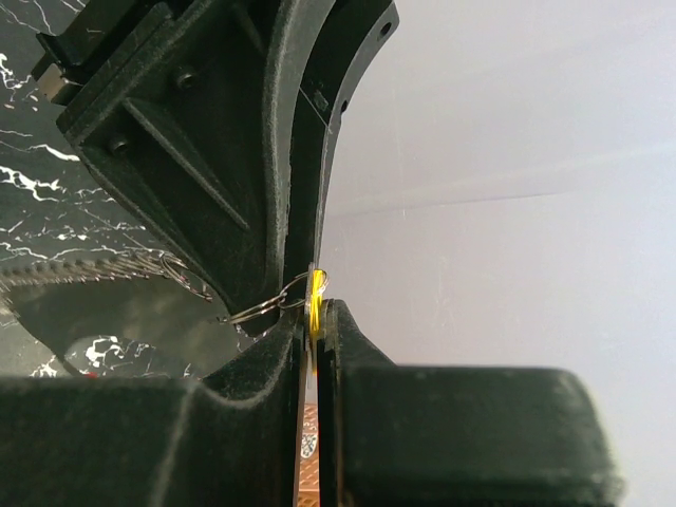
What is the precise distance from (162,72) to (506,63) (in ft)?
2.307

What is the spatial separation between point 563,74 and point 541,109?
59mm

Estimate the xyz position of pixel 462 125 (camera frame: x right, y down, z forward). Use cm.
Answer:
(21.1, -22.6, 70.8)

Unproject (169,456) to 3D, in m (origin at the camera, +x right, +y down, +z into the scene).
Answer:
(-0.012, 0.015, 0.030)

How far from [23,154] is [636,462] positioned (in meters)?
0.849

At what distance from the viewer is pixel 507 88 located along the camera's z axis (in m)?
0.676

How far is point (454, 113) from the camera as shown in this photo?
71.4 centimetres

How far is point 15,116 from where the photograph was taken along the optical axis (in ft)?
1.392

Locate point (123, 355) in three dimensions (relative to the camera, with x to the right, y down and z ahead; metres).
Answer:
(-0.258, 0.117, 0.493)

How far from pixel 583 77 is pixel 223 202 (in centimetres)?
69.3

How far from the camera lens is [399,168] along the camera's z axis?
75.6 centimetres

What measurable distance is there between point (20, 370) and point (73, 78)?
0.407 m

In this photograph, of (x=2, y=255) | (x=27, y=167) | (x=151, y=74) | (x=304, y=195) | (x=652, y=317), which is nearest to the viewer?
(x=151, y=74)

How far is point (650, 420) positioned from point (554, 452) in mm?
709

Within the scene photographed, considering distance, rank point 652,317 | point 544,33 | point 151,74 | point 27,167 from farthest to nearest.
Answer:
point 544,33, point 652,317, point 27,167, point 151,74

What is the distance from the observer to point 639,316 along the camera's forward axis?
0.583 metres

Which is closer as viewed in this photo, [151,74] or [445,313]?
[151,74]

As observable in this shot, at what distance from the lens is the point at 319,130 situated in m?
0.154

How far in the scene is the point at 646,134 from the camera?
586 mm

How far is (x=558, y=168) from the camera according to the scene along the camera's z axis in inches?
25.16

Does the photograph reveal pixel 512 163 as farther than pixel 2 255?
Yes

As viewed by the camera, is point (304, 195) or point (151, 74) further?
point (304, 195)

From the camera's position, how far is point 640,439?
0.571m
